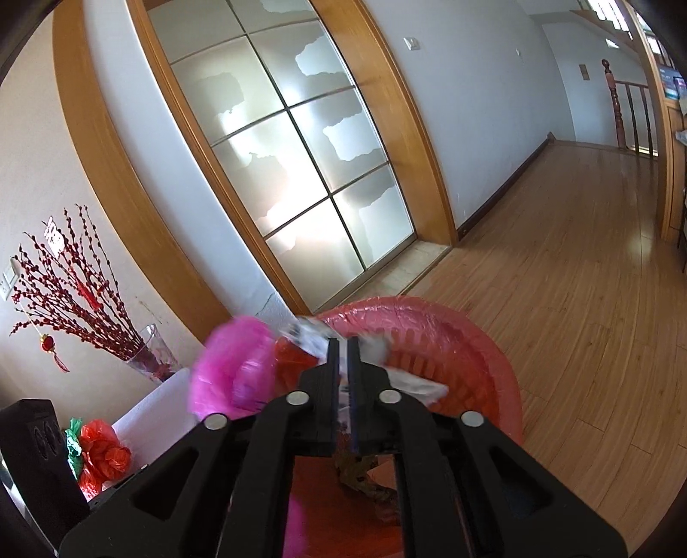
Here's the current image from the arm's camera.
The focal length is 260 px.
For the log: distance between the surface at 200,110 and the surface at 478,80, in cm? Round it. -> Looks like 181 centimeters.
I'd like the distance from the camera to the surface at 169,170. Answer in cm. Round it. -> It's about 68 centimeters away.
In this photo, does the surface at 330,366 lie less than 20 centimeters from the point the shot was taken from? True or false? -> true
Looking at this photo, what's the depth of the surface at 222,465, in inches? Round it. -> 2 inches.
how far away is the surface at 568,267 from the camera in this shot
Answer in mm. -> It's about 969 millimeters away.
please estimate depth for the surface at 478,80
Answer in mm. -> Approximately 1319 millimeters.
